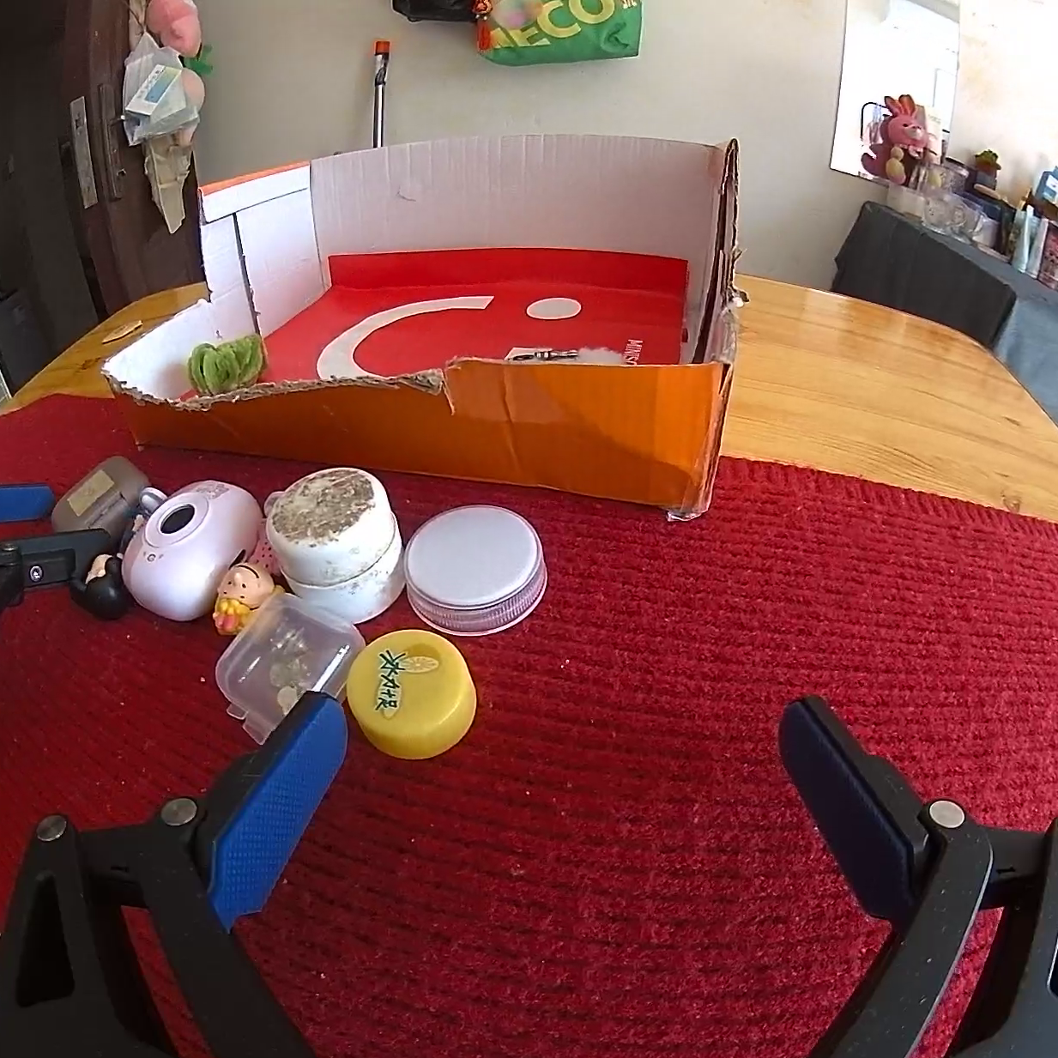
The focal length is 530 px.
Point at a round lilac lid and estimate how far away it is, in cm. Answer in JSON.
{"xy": [476, 567], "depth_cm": 12.8}
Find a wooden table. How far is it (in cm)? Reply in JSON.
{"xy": [908, 387], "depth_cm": 24.1}
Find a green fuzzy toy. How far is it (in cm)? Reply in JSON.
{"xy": [226, 365], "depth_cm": 19.1}
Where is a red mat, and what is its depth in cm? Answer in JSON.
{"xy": [736, 687], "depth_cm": 11.5}
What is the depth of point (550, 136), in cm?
22.6
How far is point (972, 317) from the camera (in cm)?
48.6
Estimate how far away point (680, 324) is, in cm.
24.9
